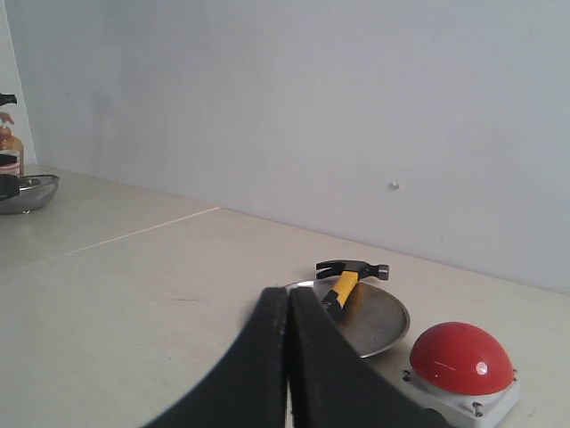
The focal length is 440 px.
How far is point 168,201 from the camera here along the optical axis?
1.186 metres

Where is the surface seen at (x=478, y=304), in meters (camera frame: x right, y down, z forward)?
(0.262, 0.144, 0.593)

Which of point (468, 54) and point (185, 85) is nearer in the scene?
point (468, 54)

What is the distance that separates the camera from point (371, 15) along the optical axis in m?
0.695

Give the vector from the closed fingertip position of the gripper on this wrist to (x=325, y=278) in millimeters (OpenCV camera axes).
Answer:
(63, 91, 554)

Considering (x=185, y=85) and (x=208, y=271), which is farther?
(x=185, y=85)

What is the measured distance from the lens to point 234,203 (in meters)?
1.058

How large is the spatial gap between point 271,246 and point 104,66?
85.3 cm

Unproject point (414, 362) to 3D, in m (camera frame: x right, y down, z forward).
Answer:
(0.125, 0.156, 0.419)

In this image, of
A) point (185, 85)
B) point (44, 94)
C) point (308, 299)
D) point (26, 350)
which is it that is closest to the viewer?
point (308, 299)

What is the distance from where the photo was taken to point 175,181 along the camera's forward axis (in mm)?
1212

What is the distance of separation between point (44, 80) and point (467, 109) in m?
1.571

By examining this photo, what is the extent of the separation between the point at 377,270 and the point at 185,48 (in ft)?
2.307

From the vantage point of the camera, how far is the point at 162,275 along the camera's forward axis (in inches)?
29.23

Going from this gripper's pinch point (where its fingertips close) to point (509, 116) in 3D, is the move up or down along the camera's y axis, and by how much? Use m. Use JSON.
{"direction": "up", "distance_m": 0.143}

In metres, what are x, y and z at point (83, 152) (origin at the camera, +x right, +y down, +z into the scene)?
(-0.711, -0.158, 1.573)

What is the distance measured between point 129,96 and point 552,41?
3.485ft

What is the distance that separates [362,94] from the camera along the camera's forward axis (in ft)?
2.442

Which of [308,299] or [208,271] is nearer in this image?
[308,299]

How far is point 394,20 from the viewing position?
67.4 centimetres

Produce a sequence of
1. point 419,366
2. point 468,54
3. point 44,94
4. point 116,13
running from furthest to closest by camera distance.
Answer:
point 44,94 → point 116,13 → point 468,54 → point 419,366

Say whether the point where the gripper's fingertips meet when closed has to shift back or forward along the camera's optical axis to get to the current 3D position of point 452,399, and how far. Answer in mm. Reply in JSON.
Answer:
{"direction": "forward", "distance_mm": 267}

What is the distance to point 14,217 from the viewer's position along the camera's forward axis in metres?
1.126

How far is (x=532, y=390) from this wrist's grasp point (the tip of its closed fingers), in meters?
0.422

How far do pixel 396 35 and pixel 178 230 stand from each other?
58.6 centimetres

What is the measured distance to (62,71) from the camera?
1.527 m

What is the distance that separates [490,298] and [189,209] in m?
0.733
